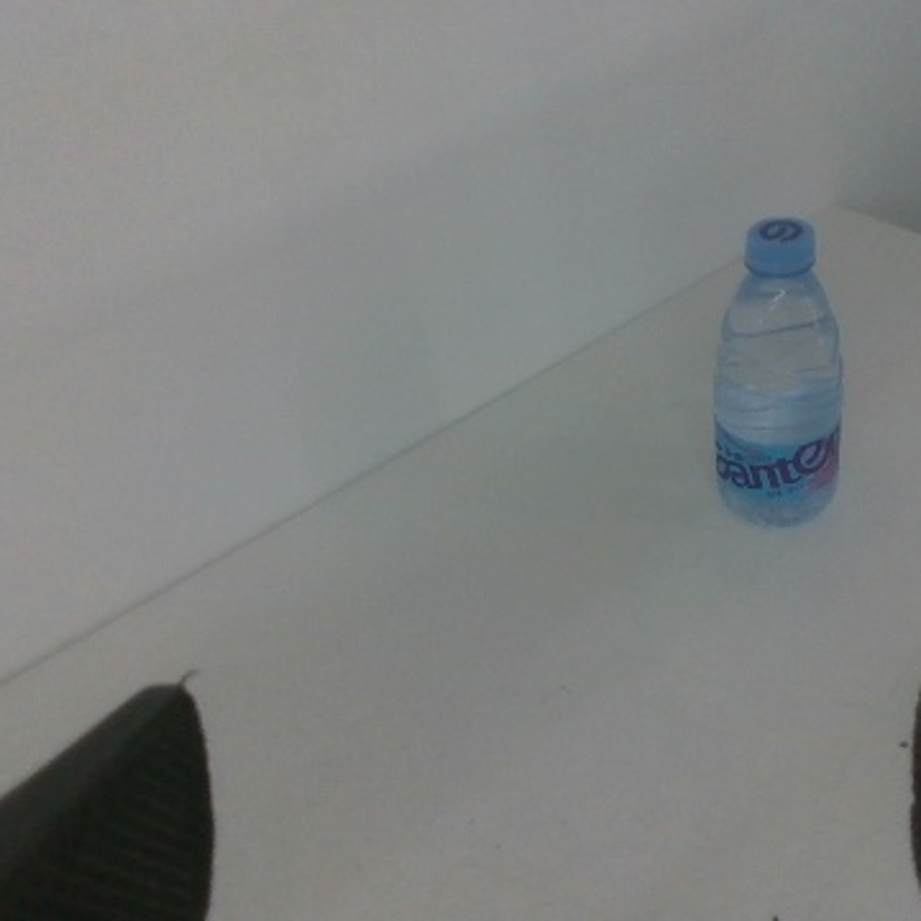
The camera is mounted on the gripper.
### In the real world, how wide is the bottle?
A: 4 inches
B: 2 inches
C: 1 inch
B

